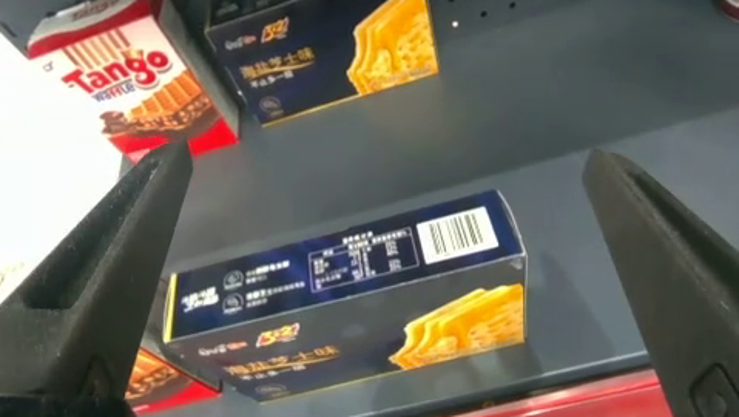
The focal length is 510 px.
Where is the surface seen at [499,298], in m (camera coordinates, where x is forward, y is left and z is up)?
(0.237, -0.058, -0.041)

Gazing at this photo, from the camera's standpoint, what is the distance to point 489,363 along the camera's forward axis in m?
0.290

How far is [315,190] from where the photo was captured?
1.267ft

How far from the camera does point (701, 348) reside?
8.6 cm

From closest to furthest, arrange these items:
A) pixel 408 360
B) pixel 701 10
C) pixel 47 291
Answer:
pixel 47 291
pixel 408 360
pixel 701 10

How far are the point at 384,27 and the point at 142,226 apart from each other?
327mm

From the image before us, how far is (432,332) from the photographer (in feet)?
0.837

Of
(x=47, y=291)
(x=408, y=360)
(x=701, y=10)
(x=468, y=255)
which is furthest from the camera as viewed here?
(x=701, y=10)

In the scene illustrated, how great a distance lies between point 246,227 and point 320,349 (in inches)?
6.25

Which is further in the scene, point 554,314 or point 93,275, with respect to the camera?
point 554,314

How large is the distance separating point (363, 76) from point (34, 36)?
240 mm

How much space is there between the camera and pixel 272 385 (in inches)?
11.06

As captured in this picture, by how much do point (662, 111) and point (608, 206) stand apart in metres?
0.293

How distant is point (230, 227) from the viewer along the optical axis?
38.4cm

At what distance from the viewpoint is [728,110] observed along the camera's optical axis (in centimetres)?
34.9

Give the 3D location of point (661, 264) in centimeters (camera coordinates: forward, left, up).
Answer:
(9.6, -5.3, -1.0)

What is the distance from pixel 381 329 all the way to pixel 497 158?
0.581ft

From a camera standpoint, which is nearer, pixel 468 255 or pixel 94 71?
pixel 468 255

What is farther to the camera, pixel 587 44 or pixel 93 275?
pixel 587 44

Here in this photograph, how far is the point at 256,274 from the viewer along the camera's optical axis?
8.98 inches

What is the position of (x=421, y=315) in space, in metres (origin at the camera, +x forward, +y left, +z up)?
(0.236, -0.023, -0.048)

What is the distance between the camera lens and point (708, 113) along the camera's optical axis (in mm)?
351

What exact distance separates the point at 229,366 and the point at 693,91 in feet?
1.149
